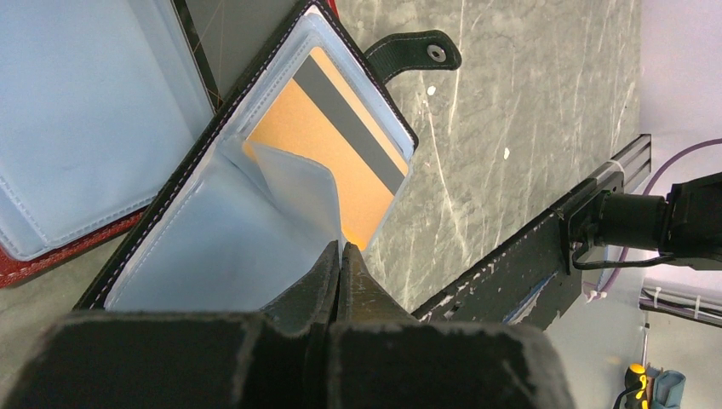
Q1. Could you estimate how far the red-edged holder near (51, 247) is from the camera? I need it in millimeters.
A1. 108 millimeters

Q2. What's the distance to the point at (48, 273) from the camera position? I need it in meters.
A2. 0.117 meters

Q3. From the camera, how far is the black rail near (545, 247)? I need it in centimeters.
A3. 36.7 centimeters

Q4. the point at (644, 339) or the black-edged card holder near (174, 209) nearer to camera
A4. the black-edged card holder near (174, 209)

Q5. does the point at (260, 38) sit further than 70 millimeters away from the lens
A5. yes

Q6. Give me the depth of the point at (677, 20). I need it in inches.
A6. 21.4 inches

